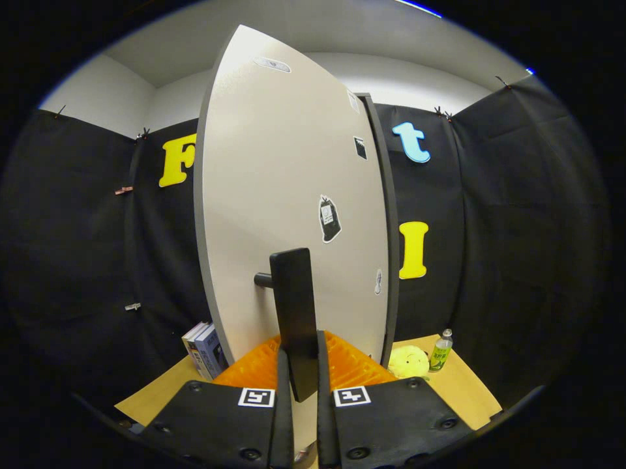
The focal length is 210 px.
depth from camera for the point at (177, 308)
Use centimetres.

83.2 cm

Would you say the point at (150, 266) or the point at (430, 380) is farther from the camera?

The point at (150, 266)

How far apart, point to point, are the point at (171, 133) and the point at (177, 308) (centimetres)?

103.8 cm

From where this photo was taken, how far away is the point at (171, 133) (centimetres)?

82.1 cm

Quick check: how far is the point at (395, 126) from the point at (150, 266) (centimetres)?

147.1 cm

